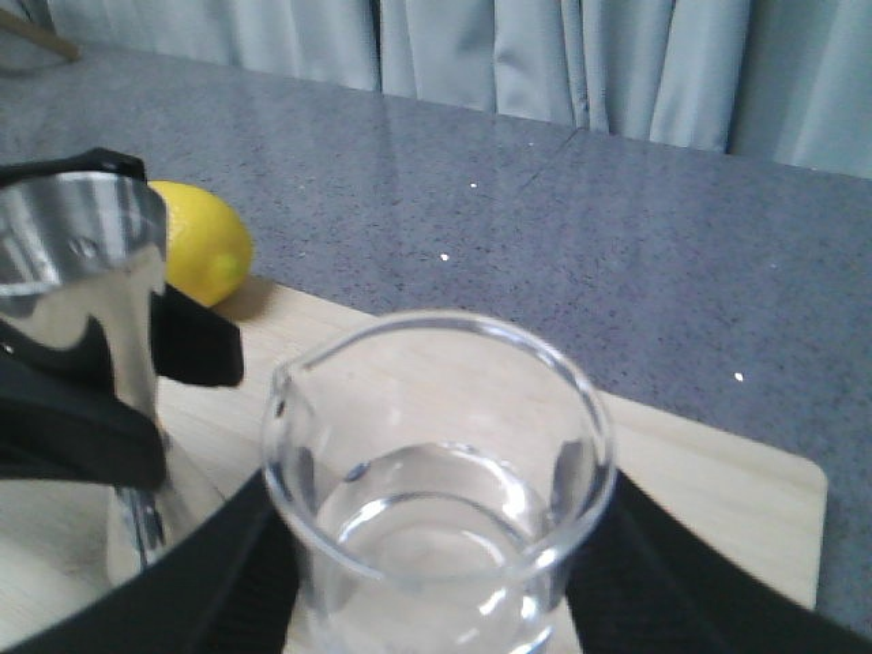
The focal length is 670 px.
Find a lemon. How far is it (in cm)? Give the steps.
Pixel: (210, 248)
Opposite edges: (197, 187), (216, 302)
Apparent span = √((216 − 197)² + (302 − 187)²) = 117 px
True span ≈ 5.7 cm
Depth = focal length × true span / apparent span = 670 × 5.7 / 117 = 32.6 cm
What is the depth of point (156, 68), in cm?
73.5
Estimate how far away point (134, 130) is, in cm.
60.0
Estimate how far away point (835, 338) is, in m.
0.36
